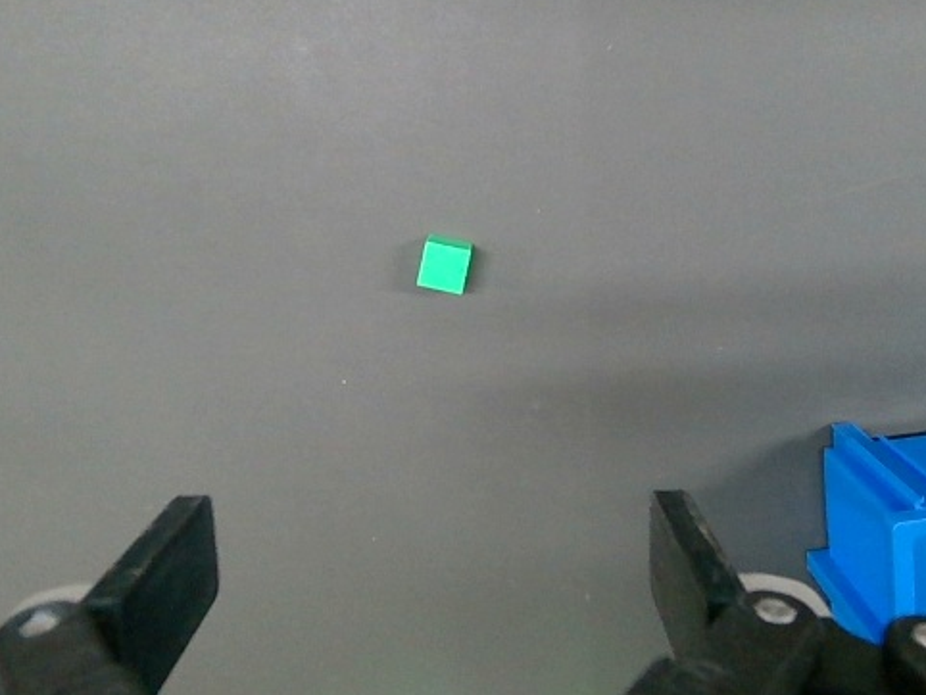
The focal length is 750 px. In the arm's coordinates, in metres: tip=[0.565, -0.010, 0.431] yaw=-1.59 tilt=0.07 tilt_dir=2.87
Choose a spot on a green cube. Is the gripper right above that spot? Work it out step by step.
Green cube: at (444, 265)
Going straight down, the gripper lands at: (479, 254)
Gap right in the picture ≈ -0.028 m
Gap up in the picture ≈ -0.008 m
Picture right, in the arm's axes = (cos(yaw), sin(yaw)) = (cos(-1.59), sin(-1.59)) = (-0.019, -1.000)
Picture up, in the arm's axes = (-sin(yaw), cos(yaw)) = (1.000, -0.019)
Move = gap right × picture right + gap up × picture up = -0.028 × (-0.019, -1.000) + (-0.008) × (1.000, -0.019) = (-0.007, 0.028) m
New position = tip + move = (0.565, -0.010) + (-0.007, 0.028) = (0.558, 0.018) m
Length of the move = √((-0.007)² + 0.028²) = 0.029 m
Lined up (within 0.02 m)? 0.029 ≥ 0.02, so no
